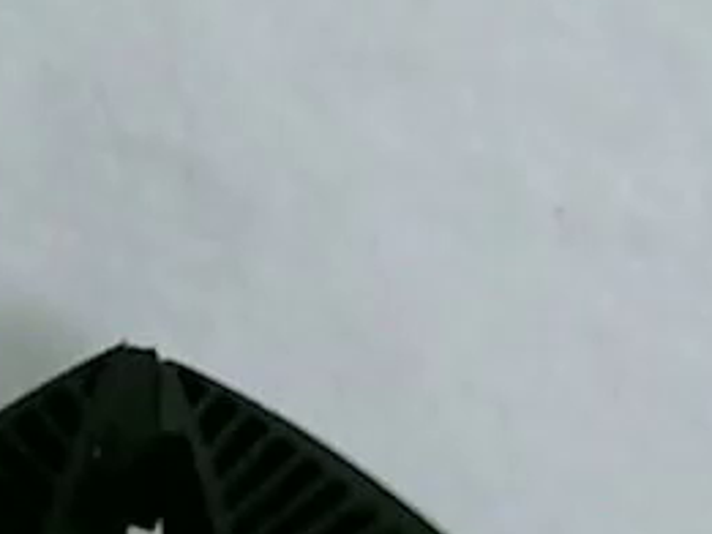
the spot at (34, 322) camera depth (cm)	15
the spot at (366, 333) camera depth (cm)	16
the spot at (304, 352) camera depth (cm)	16
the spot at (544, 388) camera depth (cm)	17
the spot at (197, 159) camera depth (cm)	16
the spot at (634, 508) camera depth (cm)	17
